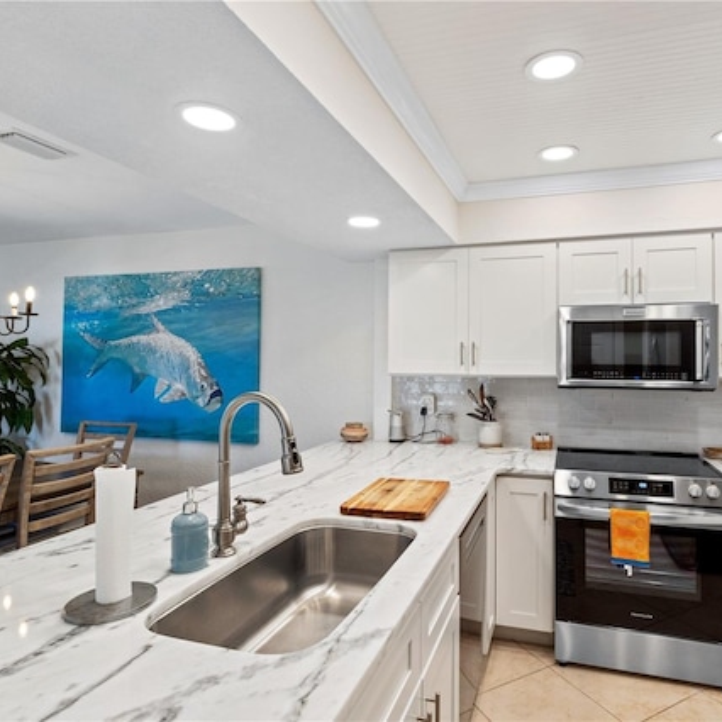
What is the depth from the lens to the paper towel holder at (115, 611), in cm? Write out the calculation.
Edge pixels: (62, 613), (157, 595)
Real size across the line of sight ≈ 20.0 cm
Apparent size = √((157 − 62)² + (613 − 595)²) = 97 px
Focal length ≈ 500 px
Depth = focal length × real size ÷ apparent size = 500 × 20.0 ÷ 97 = 103.1 cm
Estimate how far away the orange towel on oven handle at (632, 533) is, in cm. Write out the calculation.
Edge pixels: (631, 508), (631, 566)
Real size across the line of sight ≈ 25.8 cm
Apparent size = 566 − 508 = 58 px
Depth = focal length × real size ÷ apparent size = 500 × 25.8 ÷ 58 = 222.4 cm
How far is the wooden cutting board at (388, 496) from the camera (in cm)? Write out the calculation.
Edge pixels: (344, 501), (437, 506)
Real size across the line of sight ≈ 33.6 cm
Apparent size = √((437 − 344)² + (506 − 501)²) = 93 px
Depth = focal length × real size ÷ apparent size = 500 × 33.6 ÷ 93 = 180.6 cm
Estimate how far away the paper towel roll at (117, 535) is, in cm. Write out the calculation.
Edge pixels: (114, 466), (114, 603)
Real size across the line of sight ≈ 28.3 cm
Apparent size = 603 − 466 = 137 px
Depth = focal length × real size ÷ apparent size = 500 × 28.3 ÷ 137 = 103.3 cm
